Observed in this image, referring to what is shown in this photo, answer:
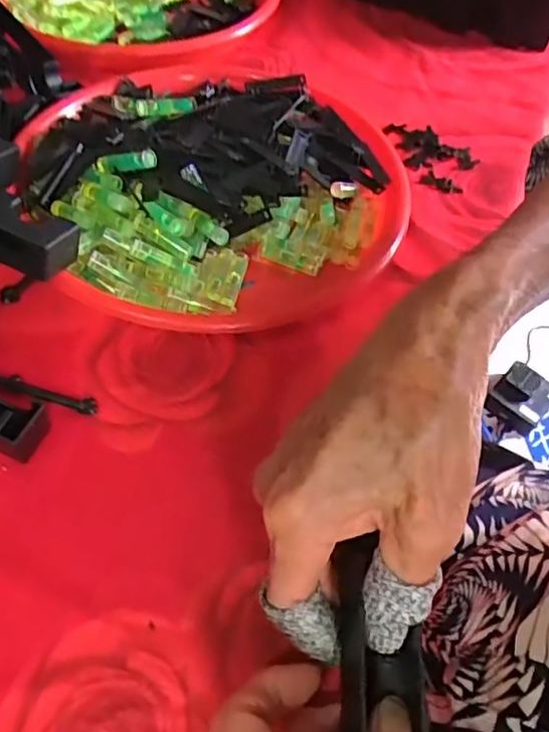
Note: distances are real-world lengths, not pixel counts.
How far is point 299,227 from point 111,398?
0.16 meters

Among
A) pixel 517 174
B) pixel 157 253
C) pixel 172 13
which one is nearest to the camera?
pixel 157 253

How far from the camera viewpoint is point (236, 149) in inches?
14.96

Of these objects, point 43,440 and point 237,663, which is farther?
point 43,440

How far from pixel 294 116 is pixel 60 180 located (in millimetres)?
161

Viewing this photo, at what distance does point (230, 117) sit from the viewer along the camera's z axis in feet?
1.29

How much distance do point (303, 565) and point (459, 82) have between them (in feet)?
1.50

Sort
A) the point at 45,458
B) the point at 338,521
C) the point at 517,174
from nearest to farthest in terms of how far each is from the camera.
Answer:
the point at 338,521
the point at 45,458
the point at 517,174

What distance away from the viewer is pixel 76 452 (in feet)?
1.01

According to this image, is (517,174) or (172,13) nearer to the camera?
(517,174)

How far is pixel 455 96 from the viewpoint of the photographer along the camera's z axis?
1.655 feet

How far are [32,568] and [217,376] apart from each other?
0.429 feet

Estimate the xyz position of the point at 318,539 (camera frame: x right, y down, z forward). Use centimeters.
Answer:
(1.5, 5.8, 20.0)

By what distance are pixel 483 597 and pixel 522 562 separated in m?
0.03

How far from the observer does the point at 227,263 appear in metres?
0.37

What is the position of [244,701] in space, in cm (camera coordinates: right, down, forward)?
(-1.0, 11.6, 20.7)

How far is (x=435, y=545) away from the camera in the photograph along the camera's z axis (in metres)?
0.19

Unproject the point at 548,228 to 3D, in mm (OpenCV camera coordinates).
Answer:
(104, -52, 229)

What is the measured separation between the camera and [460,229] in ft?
1.36

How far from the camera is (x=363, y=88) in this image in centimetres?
51.7

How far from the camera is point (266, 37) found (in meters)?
0.52

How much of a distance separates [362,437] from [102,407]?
0.17m

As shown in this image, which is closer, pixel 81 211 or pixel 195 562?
pixel 195 562
